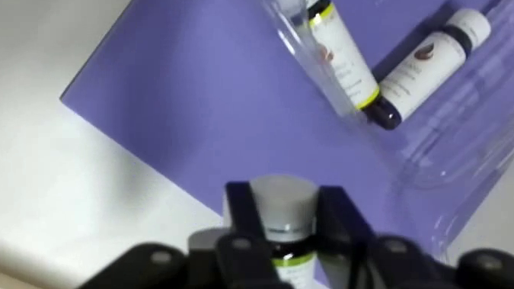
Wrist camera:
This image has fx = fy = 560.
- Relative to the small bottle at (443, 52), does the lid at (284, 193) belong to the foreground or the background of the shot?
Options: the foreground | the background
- the foreground
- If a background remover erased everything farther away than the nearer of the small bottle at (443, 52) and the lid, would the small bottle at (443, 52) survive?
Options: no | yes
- no
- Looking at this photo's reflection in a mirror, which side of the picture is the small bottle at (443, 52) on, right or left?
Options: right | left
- left
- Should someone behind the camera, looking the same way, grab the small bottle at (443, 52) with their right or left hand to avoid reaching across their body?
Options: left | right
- right
